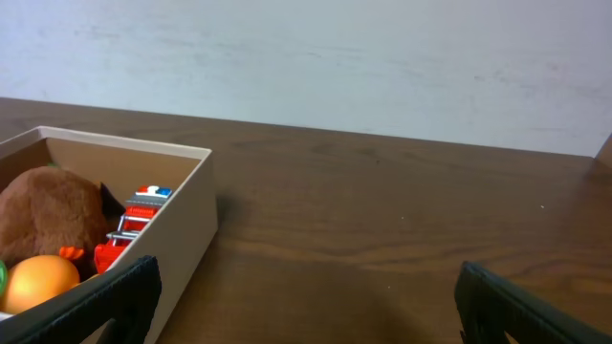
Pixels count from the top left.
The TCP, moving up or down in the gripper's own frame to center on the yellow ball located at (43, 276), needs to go 8.6 cm down.
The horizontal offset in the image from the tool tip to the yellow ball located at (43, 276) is 18.2 cm left.
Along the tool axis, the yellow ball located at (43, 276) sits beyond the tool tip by 9.2 cm.
